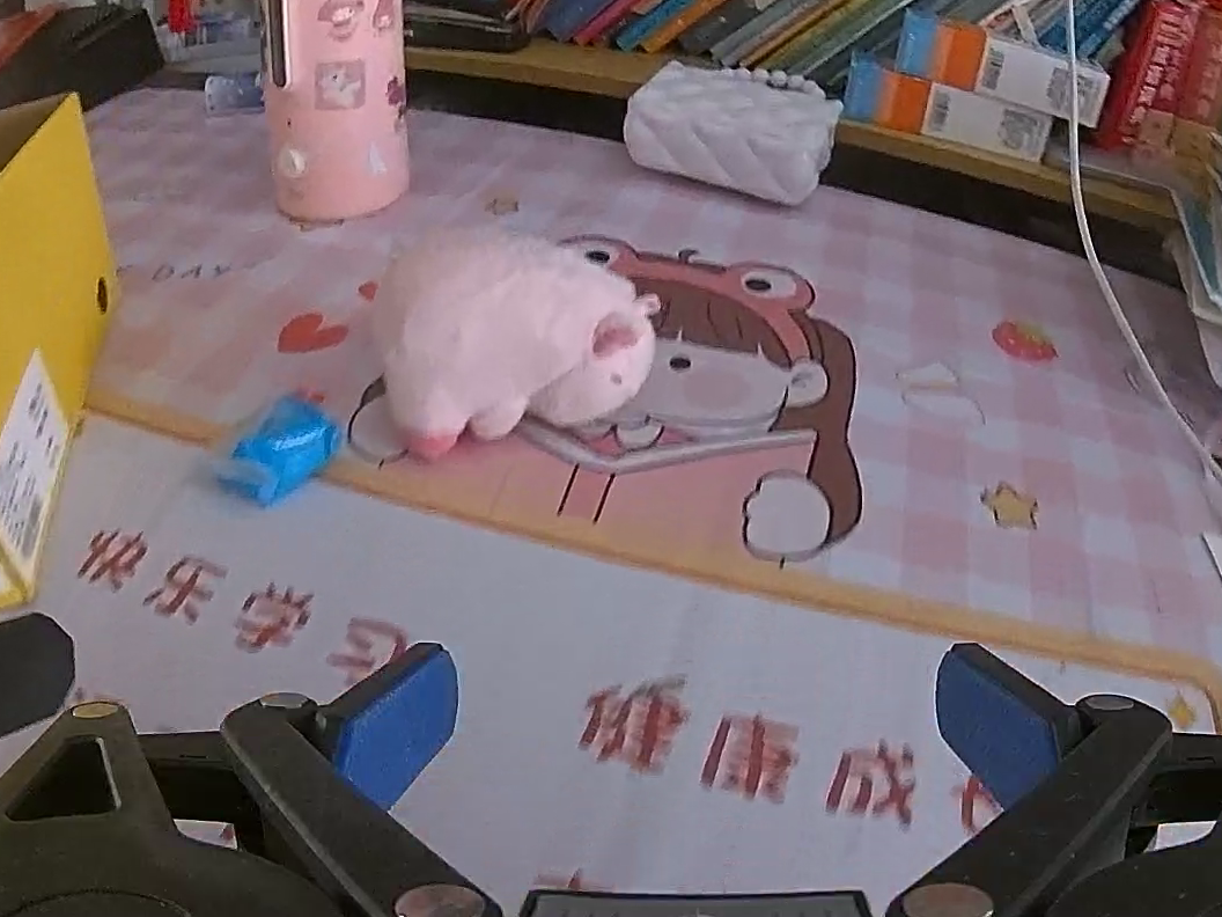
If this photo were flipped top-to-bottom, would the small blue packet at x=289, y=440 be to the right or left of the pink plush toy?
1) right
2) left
2
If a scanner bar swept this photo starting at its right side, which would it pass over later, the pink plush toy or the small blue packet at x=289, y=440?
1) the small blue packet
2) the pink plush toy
1
